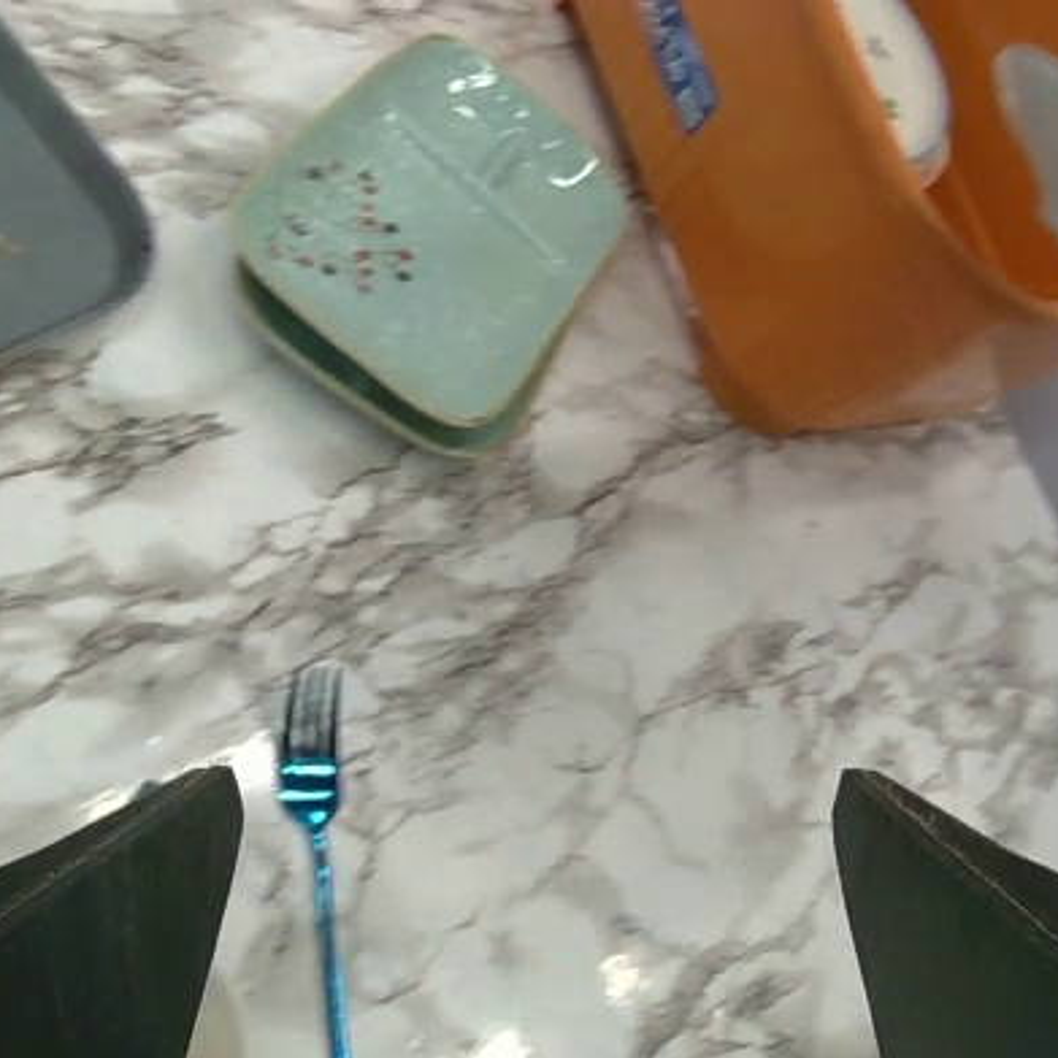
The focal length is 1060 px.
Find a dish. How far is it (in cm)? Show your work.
Location: (439, 217)
Edges: (314, 122), (562, 327)
Size in the image = √((562 − 314)² + (327 − 122)²) = 322 px
Physical size ≈ 13.6 cm
Distance from the camera = focal length × physical size ÷ size in the image = 1060 × 13.6 ÷ 322 = 44.8 cm
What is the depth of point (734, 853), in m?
0.501
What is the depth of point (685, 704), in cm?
51.3
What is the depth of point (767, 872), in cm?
50.9
